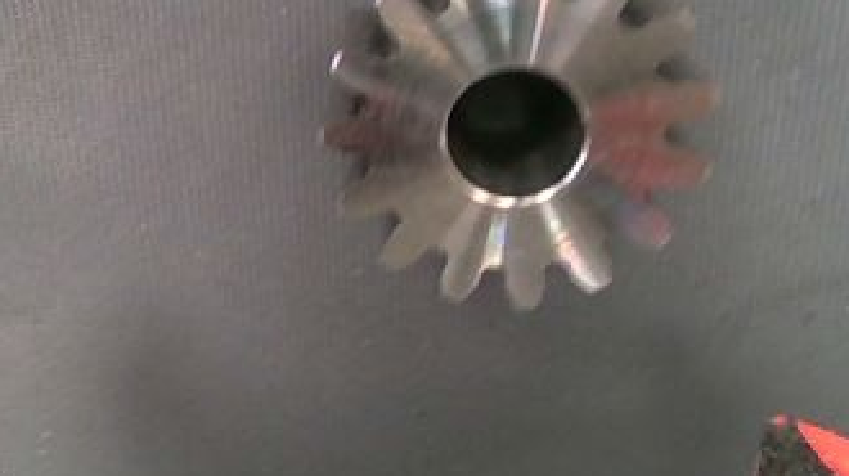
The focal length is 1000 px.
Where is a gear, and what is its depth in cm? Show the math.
Pixel: (515, 114)
Edges: (357, 101), (666, 135)
Size in the image = sqrt((666 - 357)^2 + (135 - 101)^2) = 311 px
True size: about 3.3 cm
Depth = focal length * true size / size in the image = 1000 * 3.3 / 311 = 10.6 cm
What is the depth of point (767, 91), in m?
0.127
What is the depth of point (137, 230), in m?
0.145
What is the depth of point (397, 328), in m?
0.146
